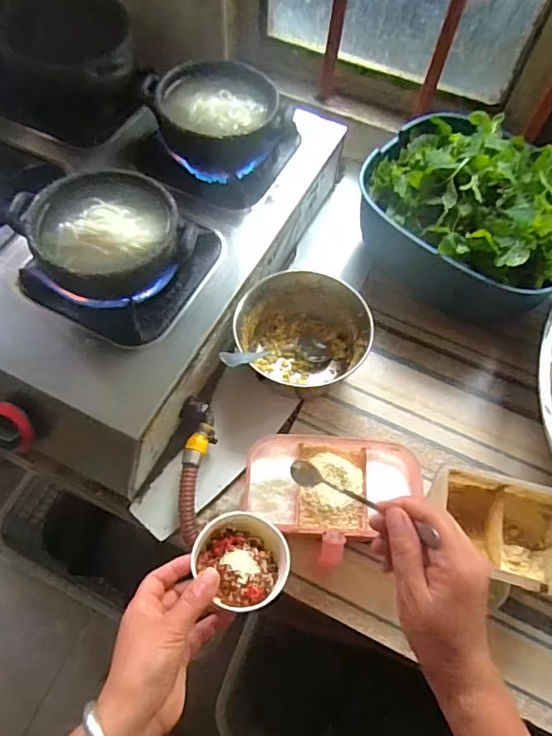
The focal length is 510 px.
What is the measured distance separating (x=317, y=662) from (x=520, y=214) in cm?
92.8

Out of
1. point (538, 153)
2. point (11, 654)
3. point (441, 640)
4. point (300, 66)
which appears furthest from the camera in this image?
point (11, 654)

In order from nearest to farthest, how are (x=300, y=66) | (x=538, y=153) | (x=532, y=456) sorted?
(x=532, y=456), (x=538, y=153), (x=300, y=66)

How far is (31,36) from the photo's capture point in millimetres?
636

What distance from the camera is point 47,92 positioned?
662mm

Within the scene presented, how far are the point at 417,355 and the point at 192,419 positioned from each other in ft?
1.008

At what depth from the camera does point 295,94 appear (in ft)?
2.613

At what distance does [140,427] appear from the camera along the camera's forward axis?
494mm

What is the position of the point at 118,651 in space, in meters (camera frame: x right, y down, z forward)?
(-0.118, 0.214, 0.385)

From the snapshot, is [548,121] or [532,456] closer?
[532,456]

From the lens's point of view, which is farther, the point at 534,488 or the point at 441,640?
the point at 534,488

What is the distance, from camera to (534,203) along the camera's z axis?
0.590m

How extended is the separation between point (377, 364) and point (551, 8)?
0.482 meters

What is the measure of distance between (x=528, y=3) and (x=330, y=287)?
16.82 inches

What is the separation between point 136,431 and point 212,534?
0.123 metres

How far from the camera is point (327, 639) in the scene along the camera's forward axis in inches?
41.95

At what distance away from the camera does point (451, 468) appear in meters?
0.514

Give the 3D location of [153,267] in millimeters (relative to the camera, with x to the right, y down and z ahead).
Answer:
(-120, -99, 501)

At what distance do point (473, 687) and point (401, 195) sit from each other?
1.746 ft

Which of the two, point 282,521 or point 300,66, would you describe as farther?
point 300,66

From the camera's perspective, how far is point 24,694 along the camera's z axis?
3.530 feet

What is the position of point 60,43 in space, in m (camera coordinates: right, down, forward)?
(-0.271, -0.408, 0.642)

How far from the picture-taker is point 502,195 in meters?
0.626
